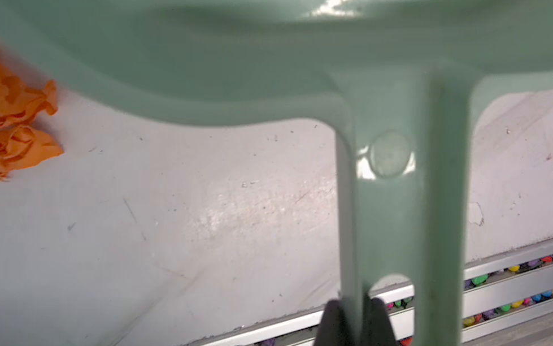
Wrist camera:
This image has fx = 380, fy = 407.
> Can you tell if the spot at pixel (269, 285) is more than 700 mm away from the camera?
No.
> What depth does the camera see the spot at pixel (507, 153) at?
The spot at pixel (507, 153) sits about 25.7 cm away.
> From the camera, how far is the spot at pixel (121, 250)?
Around 25.1 cm.
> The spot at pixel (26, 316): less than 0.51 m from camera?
Yes.
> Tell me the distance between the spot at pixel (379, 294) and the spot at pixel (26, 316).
They're about 20.5 cm apart.
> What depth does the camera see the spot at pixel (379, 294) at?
Estimated at 27.3 cm.
